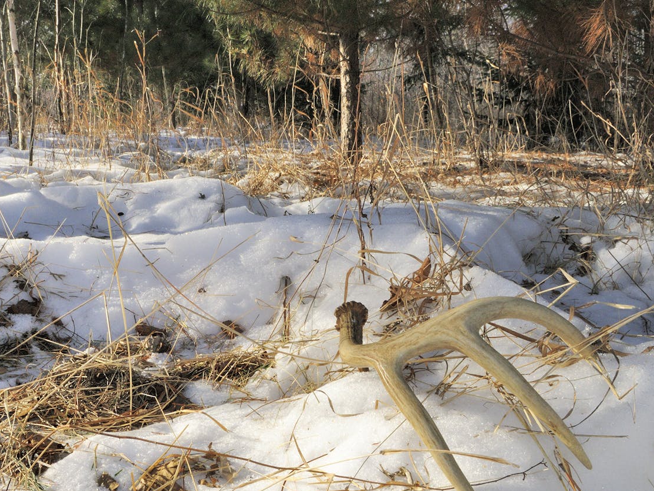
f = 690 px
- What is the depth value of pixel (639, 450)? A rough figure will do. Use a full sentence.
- The camera sees pixel (639, 450) at a depth of 0.85 m.
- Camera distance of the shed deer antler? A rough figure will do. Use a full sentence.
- In camera coordinates, the shed deer antler has a depth of 0.87 m.
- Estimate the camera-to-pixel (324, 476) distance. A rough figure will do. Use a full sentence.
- From where the picture was taken, pixel (324, 476) is about 0.86 m away.
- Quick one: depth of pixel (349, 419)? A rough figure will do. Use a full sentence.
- From the viewpoint of this photo, pixel (349, 419) is 0.94 m away.
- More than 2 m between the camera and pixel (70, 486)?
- no
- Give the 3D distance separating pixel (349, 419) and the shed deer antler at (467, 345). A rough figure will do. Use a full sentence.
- Pixel (349, 419) and the shed deer antler at (467, 345) are 0.19 m apart.
